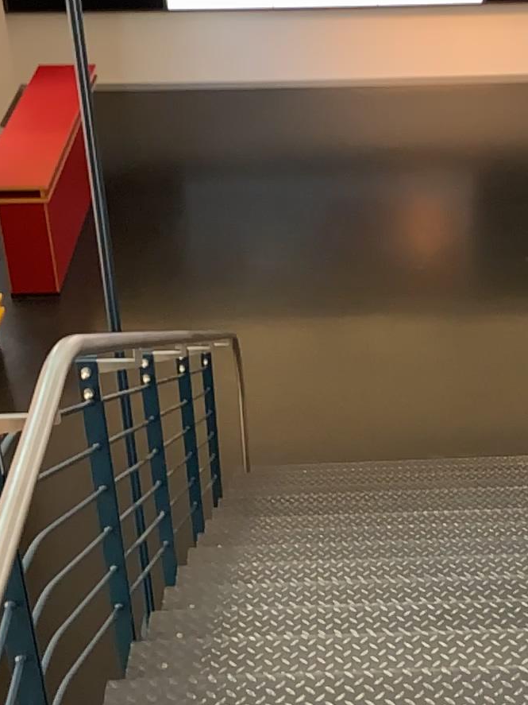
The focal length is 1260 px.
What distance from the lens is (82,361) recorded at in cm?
291

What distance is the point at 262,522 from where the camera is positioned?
4590 mm

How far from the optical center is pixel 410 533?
4.40 metres

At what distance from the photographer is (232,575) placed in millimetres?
3802

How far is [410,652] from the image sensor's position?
3024 mm

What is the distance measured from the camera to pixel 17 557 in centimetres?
244

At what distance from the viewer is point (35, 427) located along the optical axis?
193 cm
